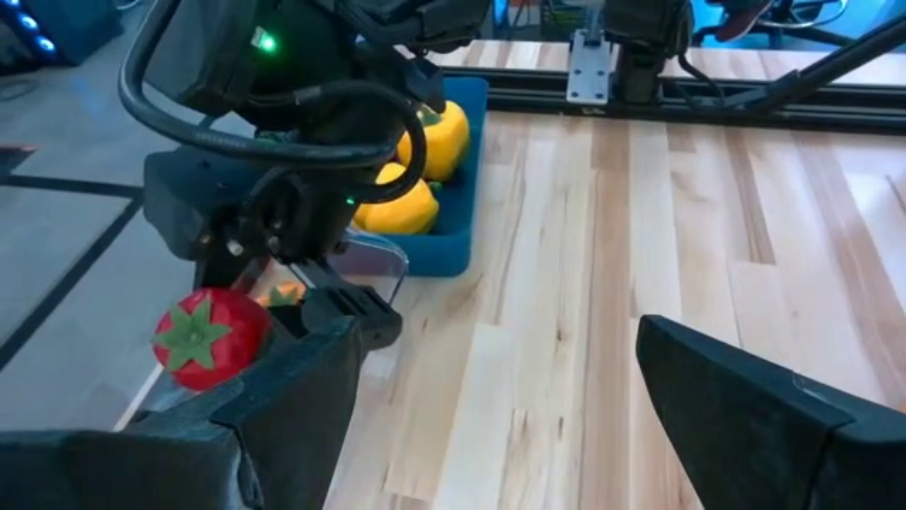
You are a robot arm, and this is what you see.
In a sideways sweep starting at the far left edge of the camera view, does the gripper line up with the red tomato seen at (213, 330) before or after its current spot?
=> before
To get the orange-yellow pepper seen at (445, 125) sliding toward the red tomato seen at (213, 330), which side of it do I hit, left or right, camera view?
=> right
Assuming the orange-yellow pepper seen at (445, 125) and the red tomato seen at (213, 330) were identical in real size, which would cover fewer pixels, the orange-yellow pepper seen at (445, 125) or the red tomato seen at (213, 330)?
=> the orange-yellow pepper
